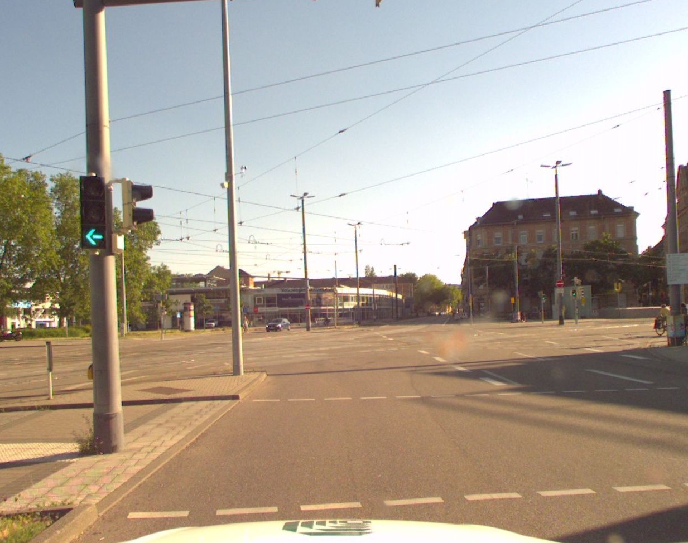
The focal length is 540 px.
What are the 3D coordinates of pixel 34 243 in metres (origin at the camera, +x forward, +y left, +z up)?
(55.36, 32.30, 2.83)

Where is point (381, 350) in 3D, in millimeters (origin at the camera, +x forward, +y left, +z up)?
(22562, -1532, -3297)

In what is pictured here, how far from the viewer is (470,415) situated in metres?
8.38

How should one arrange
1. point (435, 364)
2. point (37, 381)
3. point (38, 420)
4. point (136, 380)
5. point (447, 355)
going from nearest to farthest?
1. point (38, 420)
2. point (136, 380)
3. point (37, 381)
4. point (435, 364)
5. point (447, 355)

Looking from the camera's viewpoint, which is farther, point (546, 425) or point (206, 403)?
point (206, 403)

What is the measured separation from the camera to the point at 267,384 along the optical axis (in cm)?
1241

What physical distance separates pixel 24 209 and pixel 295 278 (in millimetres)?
27558

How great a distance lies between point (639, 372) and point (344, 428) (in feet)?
34.2

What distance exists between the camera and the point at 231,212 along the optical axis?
13792 millimetres

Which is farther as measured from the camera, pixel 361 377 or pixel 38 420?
pixel 361 377

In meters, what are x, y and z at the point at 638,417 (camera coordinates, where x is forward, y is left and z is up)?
(8.11, -4.36, -2.16)

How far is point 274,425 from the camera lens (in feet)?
24.8

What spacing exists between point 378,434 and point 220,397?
4.13 m

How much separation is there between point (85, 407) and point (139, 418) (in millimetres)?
2063

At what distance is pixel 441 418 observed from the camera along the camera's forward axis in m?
8.13

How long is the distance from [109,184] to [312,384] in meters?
7.17

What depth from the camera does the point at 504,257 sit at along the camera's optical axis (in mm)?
81177

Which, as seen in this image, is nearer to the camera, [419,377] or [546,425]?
[546,425]

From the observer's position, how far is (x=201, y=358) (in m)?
21.7

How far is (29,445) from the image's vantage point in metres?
6.54

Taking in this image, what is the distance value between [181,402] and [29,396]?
14.5 ft

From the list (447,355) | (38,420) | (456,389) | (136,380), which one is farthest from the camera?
(447,355)

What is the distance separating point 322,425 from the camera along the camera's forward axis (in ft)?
25.3
